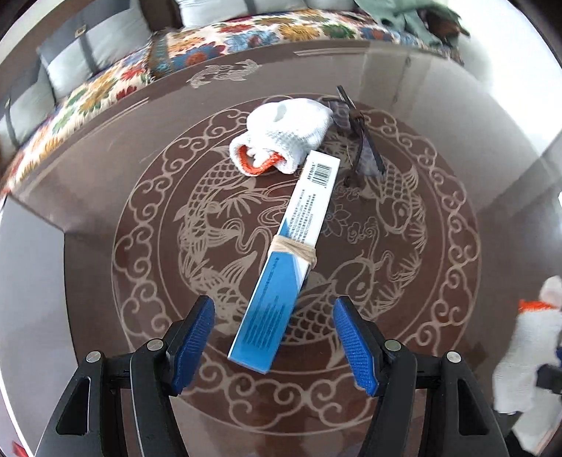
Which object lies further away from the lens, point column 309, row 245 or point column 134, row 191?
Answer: point column 134, row 191
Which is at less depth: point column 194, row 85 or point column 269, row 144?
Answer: point column 269, row 144
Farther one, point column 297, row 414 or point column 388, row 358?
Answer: point column 297, row 414
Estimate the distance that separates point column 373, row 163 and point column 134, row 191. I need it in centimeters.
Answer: ~24.1 centimetres
